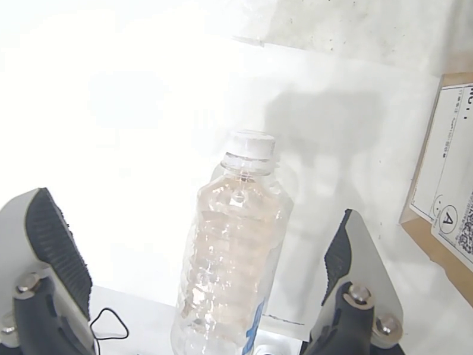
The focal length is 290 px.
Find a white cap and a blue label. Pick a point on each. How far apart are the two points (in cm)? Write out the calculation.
White cap: pixel (248, 144), depth: about 16.1 cm
Blue label: pixel (259, 312), depth: about 19.7 cm
Difference across the image: about 11.1 cm
Depth difference = 19.7 - 16.1 = 3.6 cm
Total distance = sqrt(difference across the image^2 + depth difference^2) = sqrt(11.1^2 + 3.6^2) = 11.7 cm
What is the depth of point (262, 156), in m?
0.16
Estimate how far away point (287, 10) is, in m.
0.17
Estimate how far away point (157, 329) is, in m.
1.14
